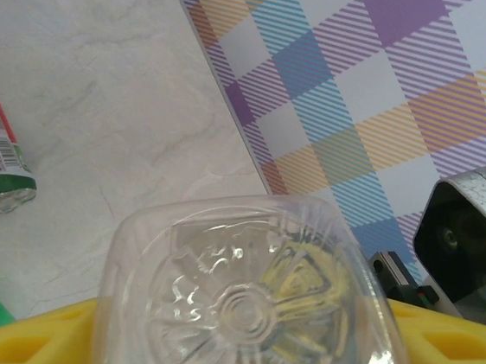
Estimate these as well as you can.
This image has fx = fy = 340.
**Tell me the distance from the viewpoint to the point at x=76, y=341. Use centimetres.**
6.9 centimetres.

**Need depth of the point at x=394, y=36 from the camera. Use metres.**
0.509 metres.

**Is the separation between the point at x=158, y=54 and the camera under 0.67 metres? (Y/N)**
Y.

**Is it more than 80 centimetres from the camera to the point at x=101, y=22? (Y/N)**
N.

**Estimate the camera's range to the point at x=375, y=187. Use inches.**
23.4 inches.

